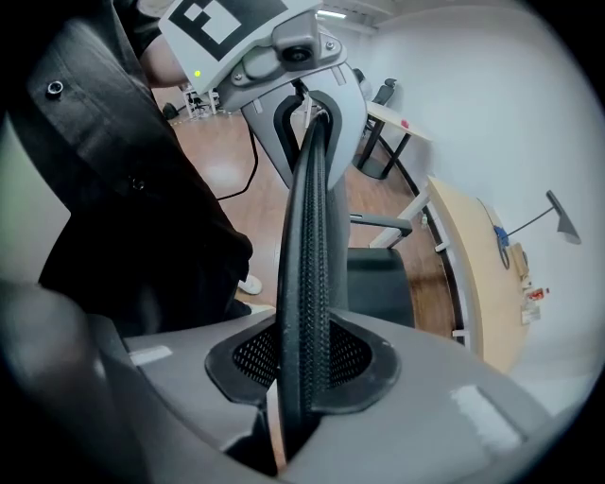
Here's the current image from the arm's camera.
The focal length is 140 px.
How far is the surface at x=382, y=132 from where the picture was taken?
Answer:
221.3 cm
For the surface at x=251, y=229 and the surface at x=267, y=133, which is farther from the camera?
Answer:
the surface at x=251, y=229
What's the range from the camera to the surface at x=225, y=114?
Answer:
226.0 cm
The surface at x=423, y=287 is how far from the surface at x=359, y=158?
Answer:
183.3 cm
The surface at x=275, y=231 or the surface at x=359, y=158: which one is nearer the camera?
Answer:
the surface at x=275, y=231
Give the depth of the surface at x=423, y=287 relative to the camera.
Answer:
109.1 cm
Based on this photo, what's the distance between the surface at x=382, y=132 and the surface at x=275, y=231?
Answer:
284.9 cm
